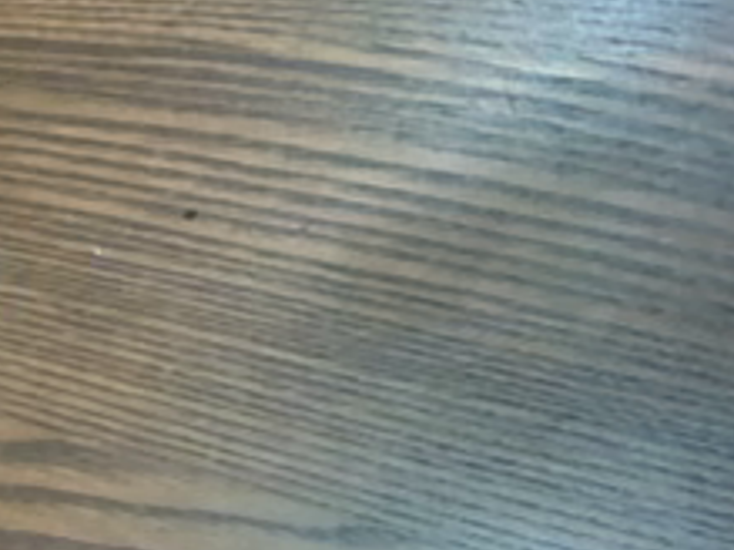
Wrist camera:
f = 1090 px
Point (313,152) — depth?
21.1 centimetres
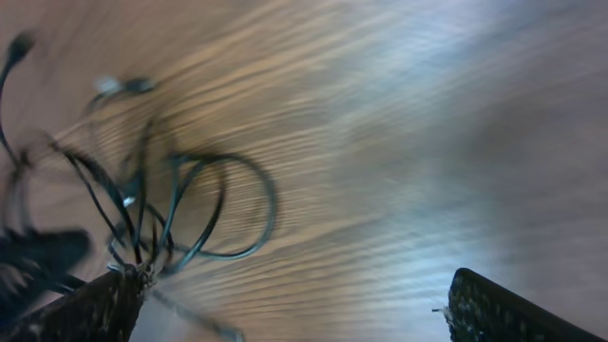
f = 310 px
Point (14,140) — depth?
41.4 centimetres
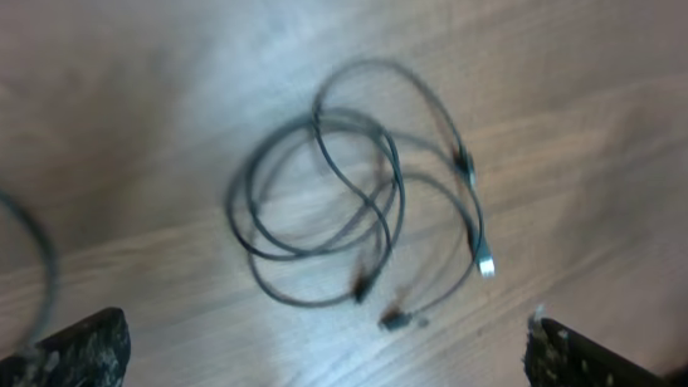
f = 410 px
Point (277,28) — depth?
29.8 centimetres
